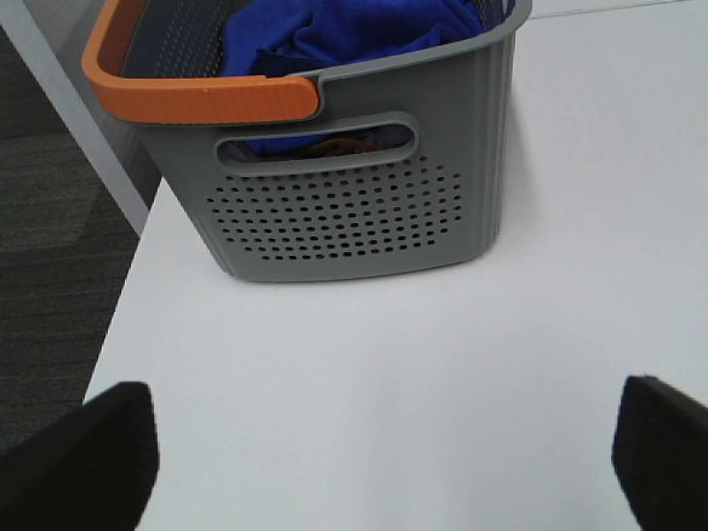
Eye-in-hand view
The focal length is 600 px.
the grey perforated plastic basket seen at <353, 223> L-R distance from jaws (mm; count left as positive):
18
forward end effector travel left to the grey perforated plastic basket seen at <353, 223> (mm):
293
